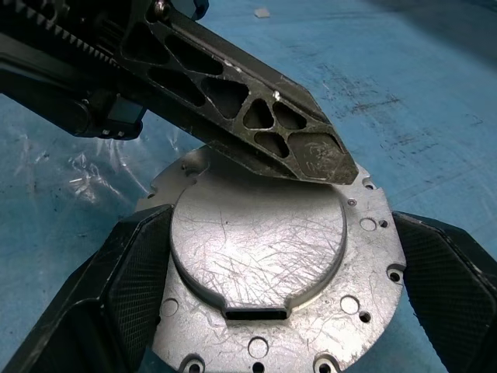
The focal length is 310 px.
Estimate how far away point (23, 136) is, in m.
0.167
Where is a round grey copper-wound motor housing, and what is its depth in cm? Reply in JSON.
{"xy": [283, 281], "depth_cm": 7.8}
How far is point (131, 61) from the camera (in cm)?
7.7
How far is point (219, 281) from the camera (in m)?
0.079
